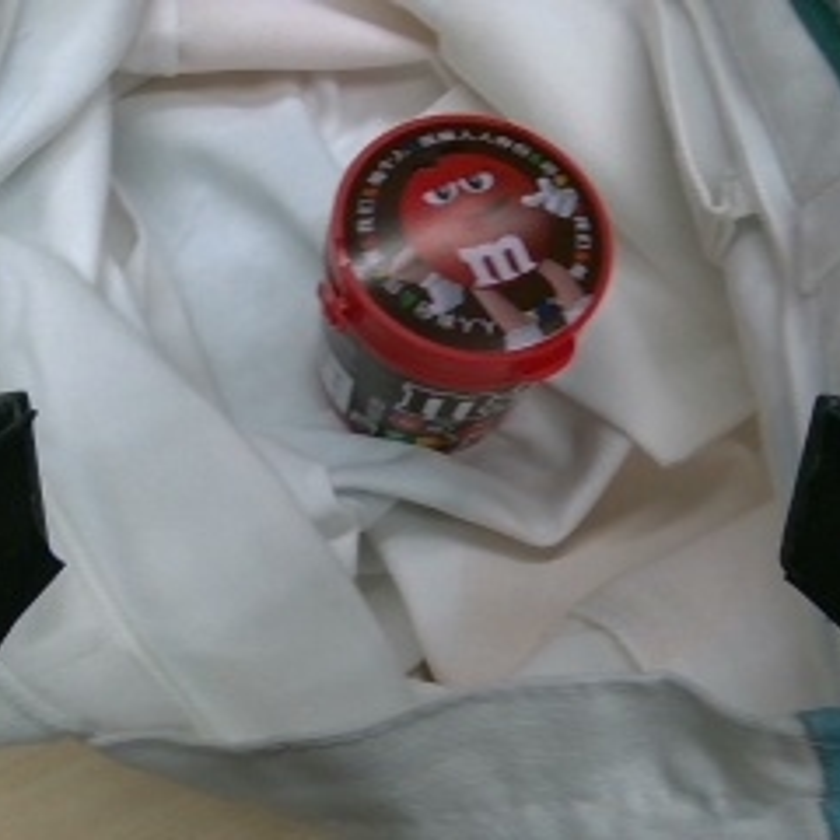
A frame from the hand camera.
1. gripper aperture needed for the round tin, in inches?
A grasp on the round tin requires a jaw opening of about 2.3 in.
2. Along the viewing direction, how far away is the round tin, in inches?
The round tin sits 6.5 in from the camera.
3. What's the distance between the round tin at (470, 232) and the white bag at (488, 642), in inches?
The direct distance between the round tin at (470, 232) and the white bag at (488, 642) works out to 4.0 in.
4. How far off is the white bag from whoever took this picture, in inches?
The camera's distance to the white bag comes out to 7.7 in.
